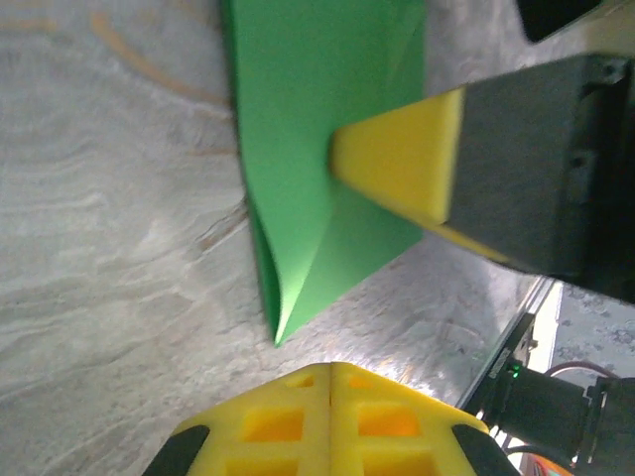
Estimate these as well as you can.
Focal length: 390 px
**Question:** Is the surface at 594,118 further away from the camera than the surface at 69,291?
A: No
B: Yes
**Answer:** B

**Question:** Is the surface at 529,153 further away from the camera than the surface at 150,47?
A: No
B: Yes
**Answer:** B

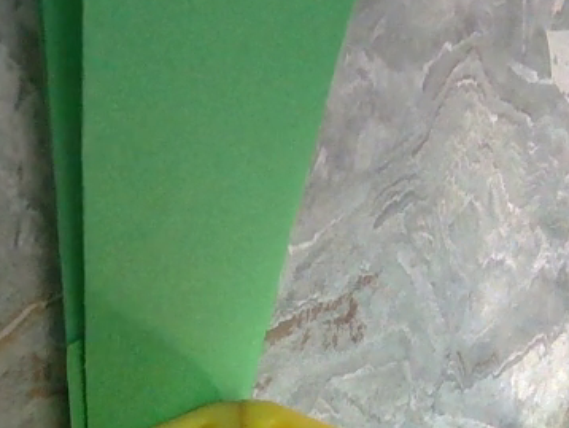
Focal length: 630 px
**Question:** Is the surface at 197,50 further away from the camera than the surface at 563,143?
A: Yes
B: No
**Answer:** B

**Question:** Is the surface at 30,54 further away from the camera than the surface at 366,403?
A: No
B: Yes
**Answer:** A

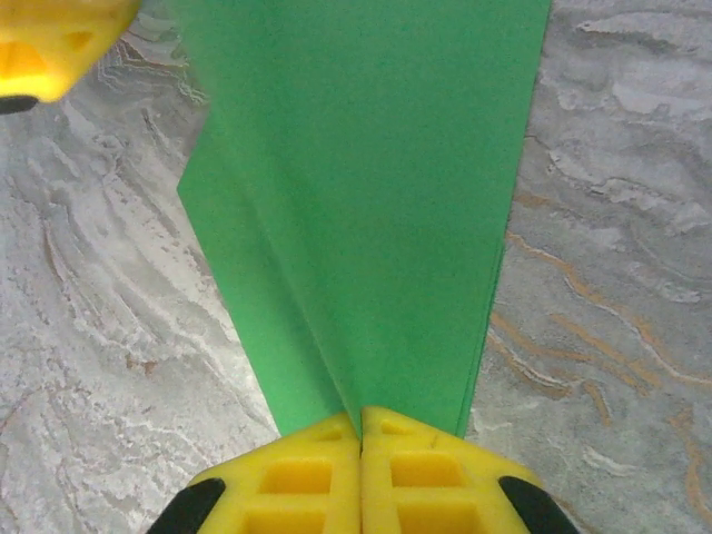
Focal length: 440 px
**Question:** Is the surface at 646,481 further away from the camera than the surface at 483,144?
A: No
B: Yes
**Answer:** A

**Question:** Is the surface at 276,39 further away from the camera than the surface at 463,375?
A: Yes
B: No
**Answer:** A

